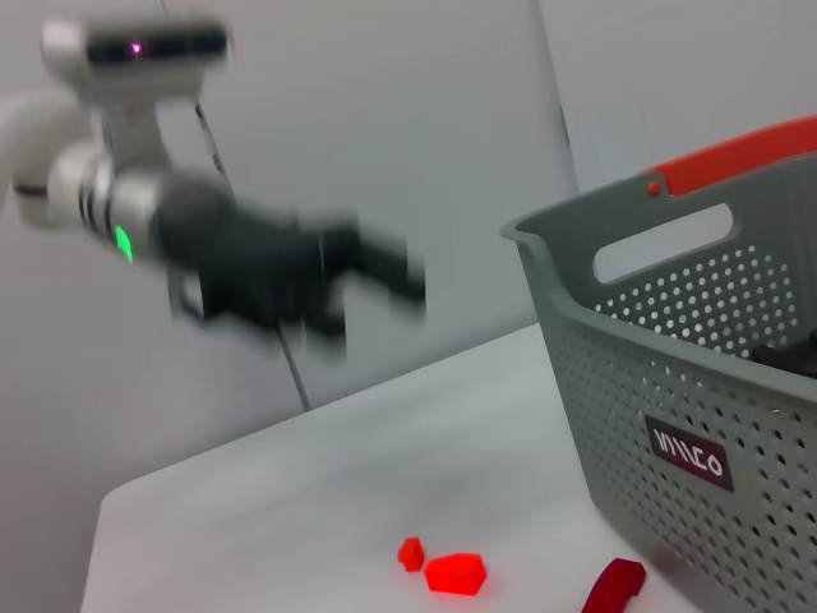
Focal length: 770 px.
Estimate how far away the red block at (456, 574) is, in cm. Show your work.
Physical size ~ 3.8 cm
Edges: (425, 574), (485, 574)
Size in the image = 485 - 425 = 60 px
Distance from the camera = focal length * physical size / size in the image = 770 * 3.8 / 60 = 48.8 cm
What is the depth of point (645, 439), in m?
0.39
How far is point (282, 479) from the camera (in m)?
0.71
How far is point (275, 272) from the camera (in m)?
0.40
